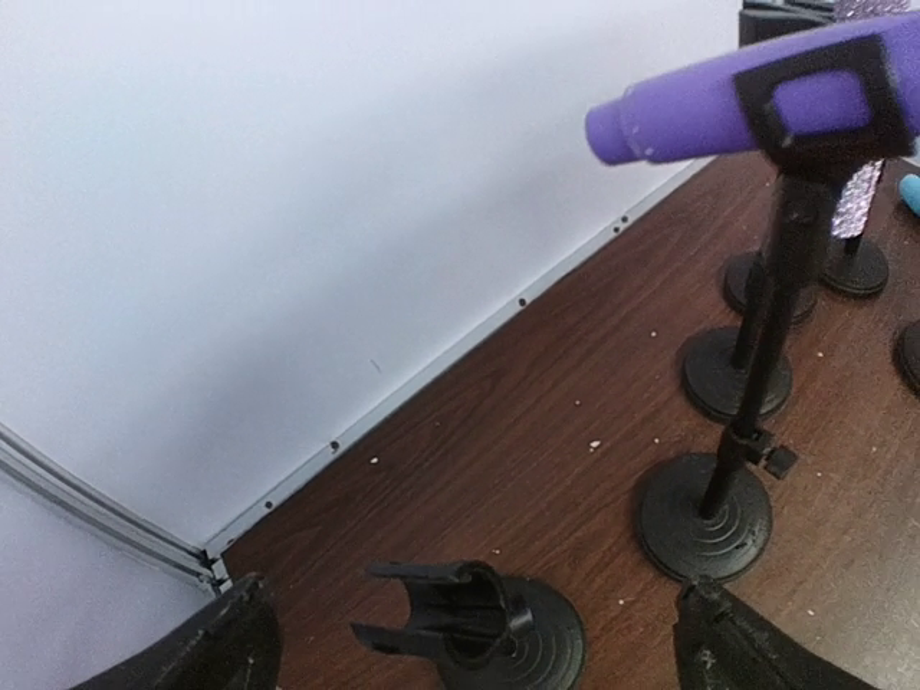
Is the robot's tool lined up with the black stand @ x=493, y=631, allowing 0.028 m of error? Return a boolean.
false
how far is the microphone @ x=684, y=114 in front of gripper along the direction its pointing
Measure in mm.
80 mm
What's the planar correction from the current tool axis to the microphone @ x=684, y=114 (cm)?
6 cm to the right, then 10 cm up
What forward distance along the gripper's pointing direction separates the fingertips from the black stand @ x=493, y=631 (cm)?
4 cm
